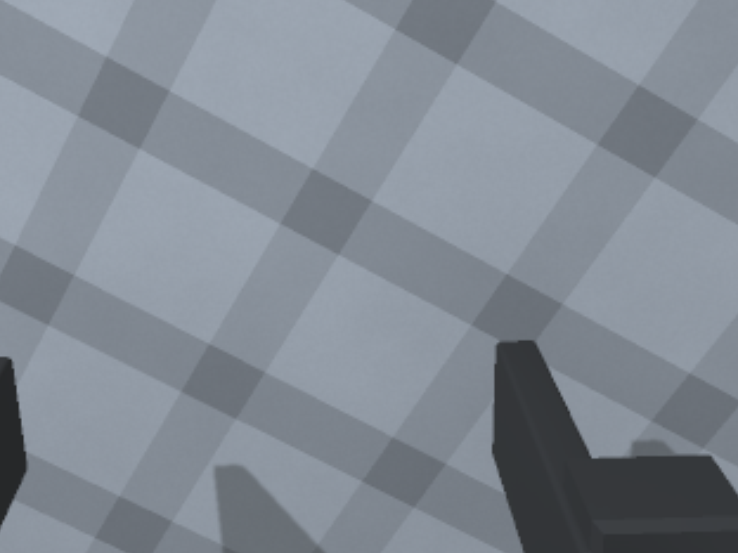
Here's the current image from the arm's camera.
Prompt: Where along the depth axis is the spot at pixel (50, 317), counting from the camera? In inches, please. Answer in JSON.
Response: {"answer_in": 7.1}

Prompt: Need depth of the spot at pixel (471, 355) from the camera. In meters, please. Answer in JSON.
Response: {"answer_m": 0.184}

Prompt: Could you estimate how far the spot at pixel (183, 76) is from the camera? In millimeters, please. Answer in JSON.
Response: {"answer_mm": 162}

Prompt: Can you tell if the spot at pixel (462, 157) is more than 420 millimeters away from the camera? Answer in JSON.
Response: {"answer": false}

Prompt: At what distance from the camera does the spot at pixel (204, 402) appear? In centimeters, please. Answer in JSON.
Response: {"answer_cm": 18.7}

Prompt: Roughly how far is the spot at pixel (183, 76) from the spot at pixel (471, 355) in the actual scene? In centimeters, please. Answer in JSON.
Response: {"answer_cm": 7.1}

